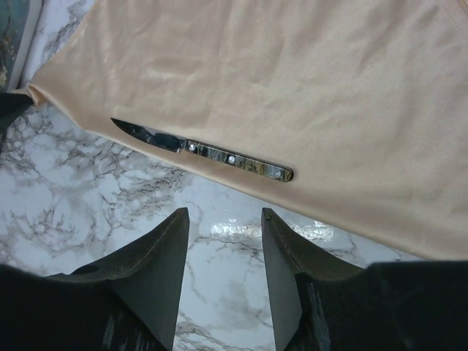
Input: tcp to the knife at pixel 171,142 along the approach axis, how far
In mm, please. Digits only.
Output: 145
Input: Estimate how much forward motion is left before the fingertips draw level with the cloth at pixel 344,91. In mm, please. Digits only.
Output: 108
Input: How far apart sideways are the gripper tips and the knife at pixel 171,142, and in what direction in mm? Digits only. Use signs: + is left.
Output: +62
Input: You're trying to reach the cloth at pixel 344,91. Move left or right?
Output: right
